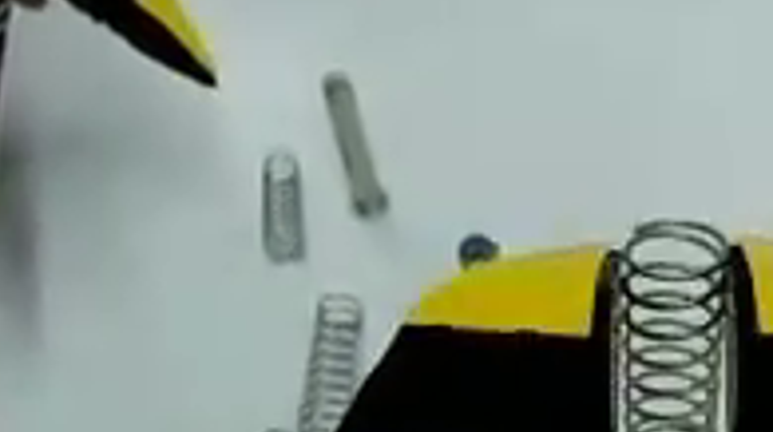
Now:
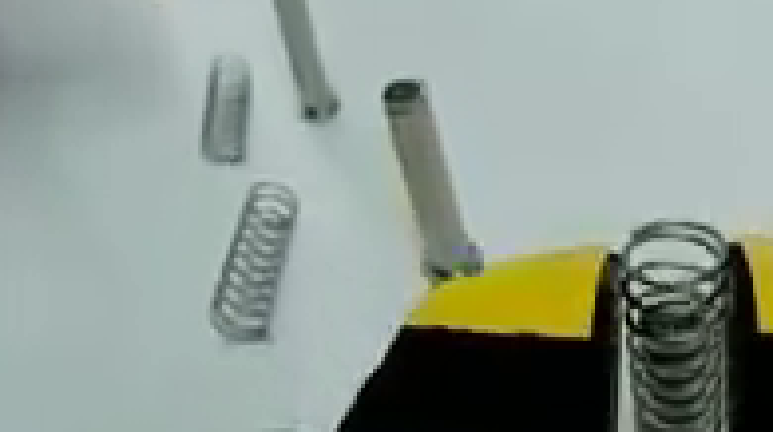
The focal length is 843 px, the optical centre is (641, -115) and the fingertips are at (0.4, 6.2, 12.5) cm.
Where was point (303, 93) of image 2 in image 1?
[353, 188]
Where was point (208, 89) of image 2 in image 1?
[262, 183]
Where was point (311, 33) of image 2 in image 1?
[362, 138]
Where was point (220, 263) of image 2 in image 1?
[300, 379]
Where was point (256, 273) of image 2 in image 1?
[332, 380]
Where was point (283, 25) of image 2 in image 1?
[337, 132]
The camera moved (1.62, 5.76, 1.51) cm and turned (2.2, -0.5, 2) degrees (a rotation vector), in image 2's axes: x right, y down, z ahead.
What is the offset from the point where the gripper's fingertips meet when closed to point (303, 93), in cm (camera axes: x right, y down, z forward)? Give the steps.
Same point in image 1: (353, 188)
Lens distortion: too large to triangulate
Depth: about 27.4 cm
Right of the camera: about -11.9 cm
Down from the camera: about 7.3 cm
Offset = (right, down, depth) - fingertips = (-11.9, 7.3, 27.4) - (0.4, 6.2, 12.5) = (-12.3, 1.1, 14.9) cm
Between the fingers? no
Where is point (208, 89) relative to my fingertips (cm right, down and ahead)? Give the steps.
Same point in image 1: (262, 183)
Lens distortion: too large to triangulate
Depth: about 29.1 cm
Right of the camera: about -16.9 cm
Down from the camera: about 7.9 cm
Offset = (right, down, depth) - fingertips = (-16.9, 7.9, 29.1) - (0.4, 6.2, 12.5) = (-17.3, 1.7, 16.6) cm
Between the fingers? no
